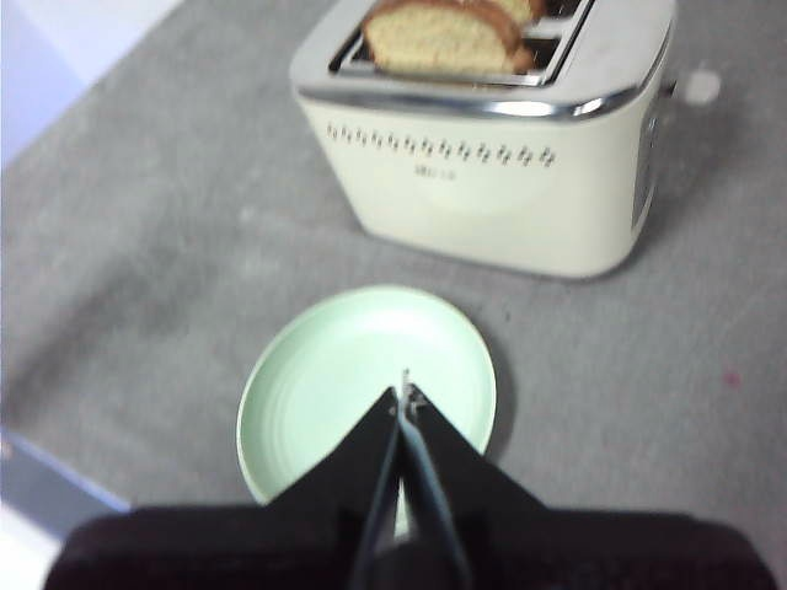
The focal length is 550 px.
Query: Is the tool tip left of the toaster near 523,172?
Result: yes
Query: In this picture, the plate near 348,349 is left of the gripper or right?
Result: left
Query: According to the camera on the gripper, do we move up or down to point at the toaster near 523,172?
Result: up
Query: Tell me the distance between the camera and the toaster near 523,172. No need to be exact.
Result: 35 cm
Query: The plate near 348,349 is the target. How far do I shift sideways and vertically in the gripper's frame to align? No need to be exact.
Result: left by 4 cm, down by 13 cm
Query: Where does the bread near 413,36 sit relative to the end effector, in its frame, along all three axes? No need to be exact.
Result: right by 1 cm, up by 10 cm, forward by 26 cm
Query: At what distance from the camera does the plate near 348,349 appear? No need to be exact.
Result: 45 cm
